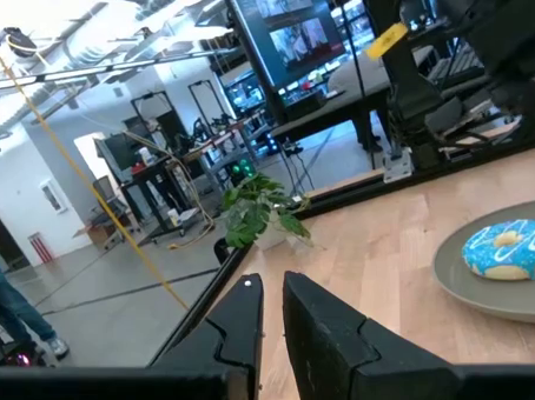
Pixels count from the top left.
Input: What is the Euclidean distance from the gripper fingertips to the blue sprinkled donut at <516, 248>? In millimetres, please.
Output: approx 364 mm
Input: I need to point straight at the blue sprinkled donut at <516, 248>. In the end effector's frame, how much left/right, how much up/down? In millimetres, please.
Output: right: 261 mm; down: 98 mm
